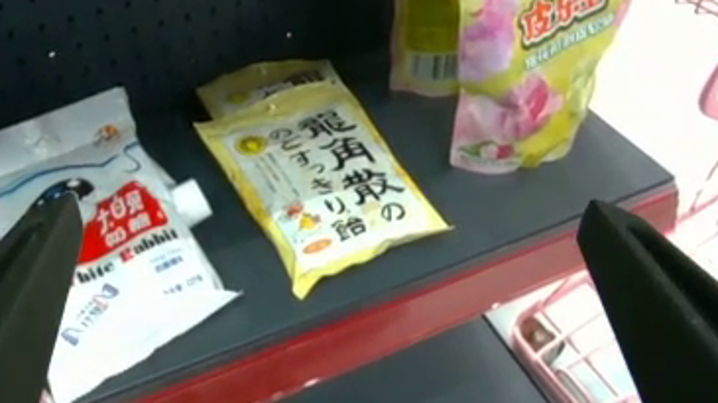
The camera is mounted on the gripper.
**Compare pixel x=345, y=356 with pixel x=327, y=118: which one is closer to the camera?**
pixel x=345, y=356

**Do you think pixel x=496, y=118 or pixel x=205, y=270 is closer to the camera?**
pixel x=205, y=270

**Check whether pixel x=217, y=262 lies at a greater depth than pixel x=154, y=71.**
no

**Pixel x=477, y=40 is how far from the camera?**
479 millimeters

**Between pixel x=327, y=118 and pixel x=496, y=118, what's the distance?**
136 millimeters

